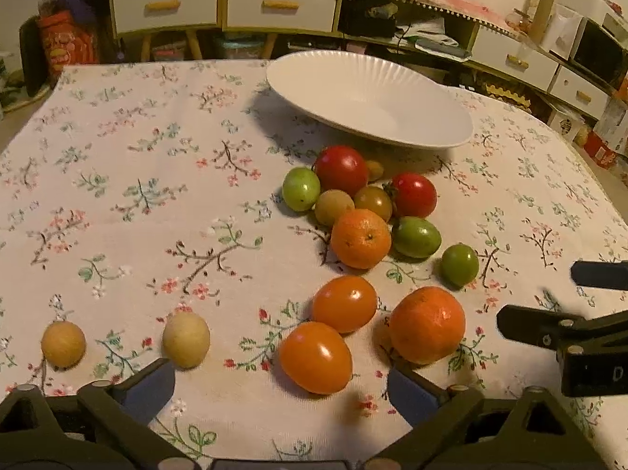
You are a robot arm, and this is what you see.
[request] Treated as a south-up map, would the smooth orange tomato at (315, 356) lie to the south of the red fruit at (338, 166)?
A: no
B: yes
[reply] A: no
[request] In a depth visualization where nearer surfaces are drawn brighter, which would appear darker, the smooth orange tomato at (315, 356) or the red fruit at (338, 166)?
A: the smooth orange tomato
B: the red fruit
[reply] B: the red fruit
